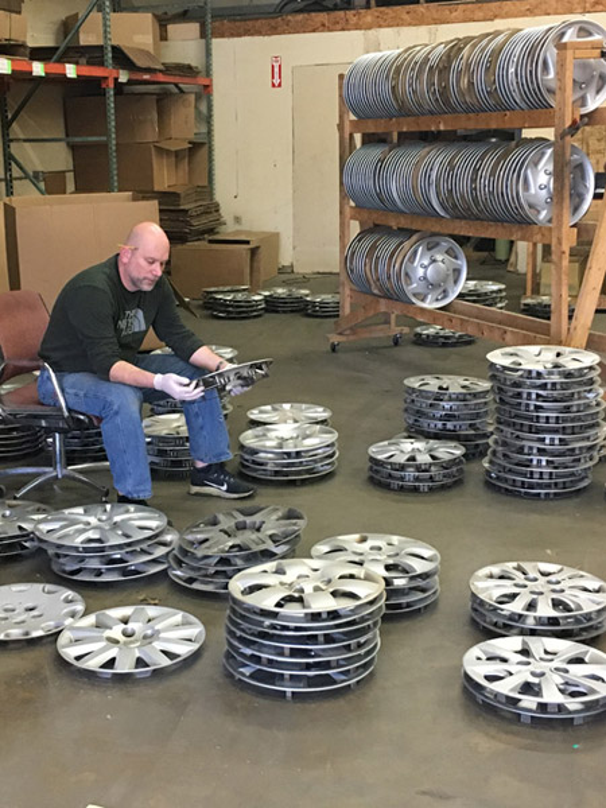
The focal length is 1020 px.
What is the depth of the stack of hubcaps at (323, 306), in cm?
1018.8
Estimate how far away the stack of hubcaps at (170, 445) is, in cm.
557.0
